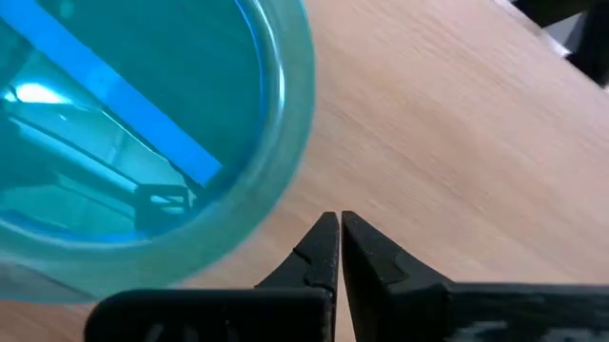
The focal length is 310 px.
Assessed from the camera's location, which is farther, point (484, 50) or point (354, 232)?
point (484, 50)

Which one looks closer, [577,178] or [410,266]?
[410,266]

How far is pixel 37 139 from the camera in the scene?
0.12 m

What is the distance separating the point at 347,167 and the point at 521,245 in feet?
0.32

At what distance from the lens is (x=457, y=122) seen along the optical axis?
14.0 centimetres

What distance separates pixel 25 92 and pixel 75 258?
0.07 metres

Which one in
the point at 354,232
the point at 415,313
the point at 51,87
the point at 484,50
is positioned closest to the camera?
the point at 415,313

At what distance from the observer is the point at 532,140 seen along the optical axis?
14.8cm

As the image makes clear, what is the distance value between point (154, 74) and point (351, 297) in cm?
11.4

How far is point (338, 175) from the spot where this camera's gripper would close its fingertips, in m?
0.03

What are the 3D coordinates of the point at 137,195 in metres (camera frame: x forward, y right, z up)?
(0.128, -0.072, -0.010)

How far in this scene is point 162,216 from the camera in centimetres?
13.1

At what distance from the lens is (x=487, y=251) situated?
14.6cm

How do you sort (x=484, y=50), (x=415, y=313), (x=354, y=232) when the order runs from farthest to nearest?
1. (x=484, y=50)
2. (x=354, y=232)
3. (x=415, y=313)

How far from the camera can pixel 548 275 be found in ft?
0.50

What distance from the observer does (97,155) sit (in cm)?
12.4

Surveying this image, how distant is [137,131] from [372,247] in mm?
106

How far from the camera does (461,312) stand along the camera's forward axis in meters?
0.04

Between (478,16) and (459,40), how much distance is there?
17 mm

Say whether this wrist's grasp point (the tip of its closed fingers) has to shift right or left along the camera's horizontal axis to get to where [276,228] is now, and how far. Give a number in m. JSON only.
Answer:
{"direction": "left", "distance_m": 0.025}

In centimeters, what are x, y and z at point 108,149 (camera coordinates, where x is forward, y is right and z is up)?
(12.4, -8.2, 0.9)

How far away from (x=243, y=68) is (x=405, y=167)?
3.26 inches

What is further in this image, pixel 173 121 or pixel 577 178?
pixel 577 178

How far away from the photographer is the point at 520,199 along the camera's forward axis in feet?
0.49

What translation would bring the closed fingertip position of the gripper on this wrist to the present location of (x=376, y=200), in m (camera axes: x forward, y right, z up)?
(0.026, 0.018, 0.006)

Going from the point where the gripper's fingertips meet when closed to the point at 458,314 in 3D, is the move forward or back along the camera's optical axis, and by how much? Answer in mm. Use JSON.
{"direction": "back", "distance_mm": 73}

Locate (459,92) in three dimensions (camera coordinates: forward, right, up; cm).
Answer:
(14.0, 6.8, 3.6)
